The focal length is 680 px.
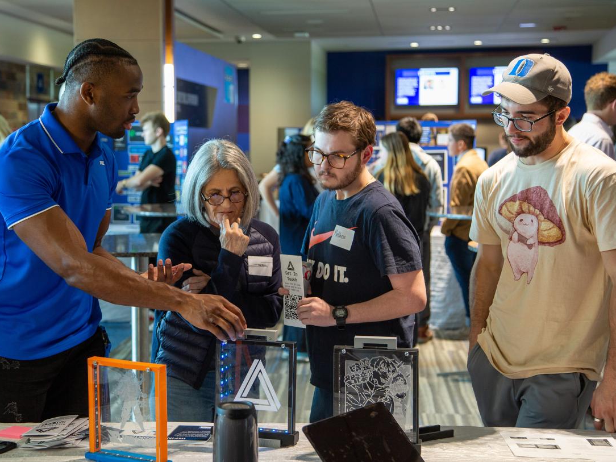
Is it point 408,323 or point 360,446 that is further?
point 408,323

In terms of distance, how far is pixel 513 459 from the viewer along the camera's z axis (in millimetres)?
1477

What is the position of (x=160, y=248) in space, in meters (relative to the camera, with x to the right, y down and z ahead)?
(-0.44, 0.05, 2.00)

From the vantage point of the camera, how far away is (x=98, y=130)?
1.79 metres

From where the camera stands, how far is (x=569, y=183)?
1787 mm

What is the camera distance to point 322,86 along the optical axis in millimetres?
12962

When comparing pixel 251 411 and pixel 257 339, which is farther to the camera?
pixel 257 339

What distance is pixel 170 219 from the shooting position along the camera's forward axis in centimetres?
510

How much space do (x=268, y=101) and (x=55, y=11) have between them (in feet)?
12.7

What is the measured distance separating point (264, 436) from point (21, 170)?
857 millimetres

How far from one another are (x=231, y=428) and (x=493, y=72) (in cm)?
1180

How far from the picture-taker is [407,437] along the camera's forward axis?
139 centimetres

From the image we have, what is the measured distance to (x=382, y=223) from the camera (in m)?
1.83

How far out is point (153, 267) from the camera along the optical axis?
1832 millimetres

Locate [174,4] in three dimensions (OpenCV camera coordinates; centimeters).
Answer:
(-167, -283, 847)

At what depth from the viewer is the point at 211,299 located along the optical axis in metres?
1.58

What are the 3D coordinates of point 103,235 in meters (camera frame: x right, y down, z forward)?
(-0.64, 0.01, 2.11)

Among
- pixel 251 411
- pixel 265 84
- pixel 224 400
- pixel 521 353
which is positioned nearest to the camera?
pixel 251 411

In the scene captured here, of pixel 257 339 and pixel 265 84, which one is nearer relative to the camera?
pixel 257 339

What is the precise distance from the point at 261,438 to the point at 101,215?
0.80 m

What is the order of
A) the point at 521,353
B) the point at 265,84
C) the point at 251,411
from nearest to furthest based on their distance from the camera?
the point at 251,411, the point at 521,353, the point at 265,84

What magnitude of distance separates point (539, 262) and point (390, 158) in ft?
9.89

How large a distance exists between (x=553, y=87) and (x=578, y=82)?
11805 millimetres
